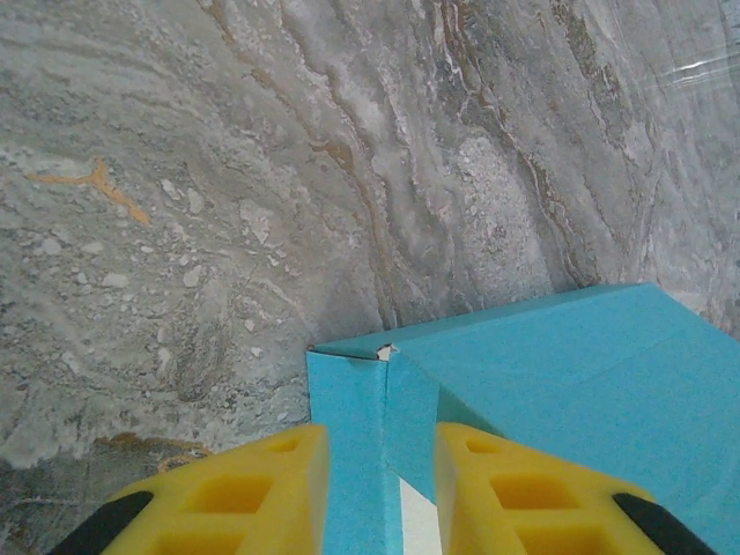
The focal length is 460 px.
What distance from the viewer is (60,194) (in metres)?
0.085

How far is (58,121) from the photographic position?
0.085 metres

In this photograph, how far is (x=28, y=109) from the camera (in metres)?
0.082

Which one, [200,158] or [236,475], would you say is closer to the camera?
[236,475]

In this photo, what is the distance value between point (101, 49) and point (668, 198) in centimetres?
38.8

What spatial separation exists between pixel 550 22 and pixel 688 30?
27.2 cm

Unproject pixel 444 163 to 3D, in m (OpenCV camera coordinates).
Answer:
(0.025, -0.041, 0.163)

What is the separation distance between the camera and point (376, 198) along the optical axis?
0.141 m

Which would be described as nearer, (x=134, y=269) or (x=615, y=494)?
(x=615, y=494)

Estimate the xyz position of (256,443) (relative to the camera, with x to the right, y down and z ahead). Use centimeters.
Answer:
(-2.1, 2.9, 7.9)

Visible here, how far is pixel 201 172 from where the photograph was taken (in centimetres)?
10.4

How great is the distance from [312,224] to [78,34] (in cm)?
6.4

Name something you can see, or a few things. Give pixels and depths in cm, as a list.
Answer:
- paper box (555,383): 12.9 cm
- bench (209,174): 10.5 cm

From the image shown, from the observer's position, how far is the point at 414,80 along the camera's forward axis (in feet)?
0.501

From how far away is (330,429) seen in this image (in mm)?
122

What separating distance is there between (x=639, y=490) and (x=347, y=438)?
0.074m

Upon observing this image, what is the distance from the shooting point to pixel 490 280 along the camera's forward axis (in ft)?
0.602

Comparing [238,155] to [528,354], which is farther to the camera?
[528,354]
